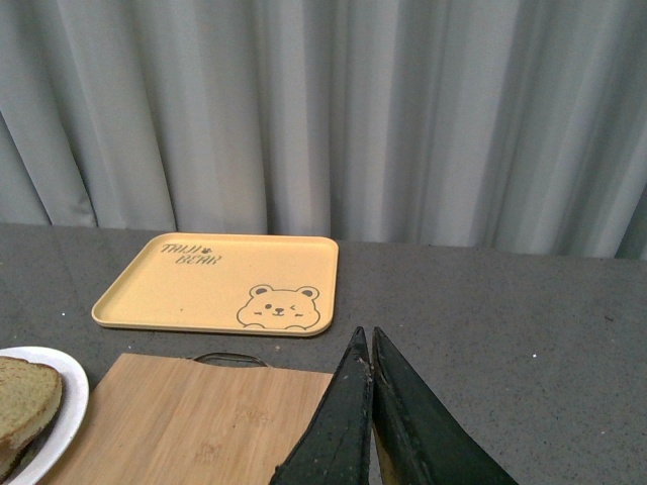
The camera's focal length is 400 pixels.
delta depth the spot at (342, 103) vs the plate located at (61, 404)? -> Depth difference is 24.5 cm.
Say the depth of the spot at (376, 250). -> 67.7 cm or so.
Which object has the greater depth, the spot at (149, 21) or the spot at (348, 400)? -> Probably the spot at (149, 21).
Length of the straight line joining the plate located at (61, 404) and the spot at (342, 103)? -> approx 52.3 cm
which one is more distant the spot at (83, 416) or the spot at (165, 363) -> That's the spot at (165, 363).
Estimate the camera's range to the spot at (115, 324). -> Depth: 49.7 cm.
Give an estimate of the distance between the spot at (348, 400) and the spot at (83, 416). -> It's about 38.4 cm.
Say how far the spot at (149, 21) is from the spot at (165, 363). -> 46.4 cm or so.
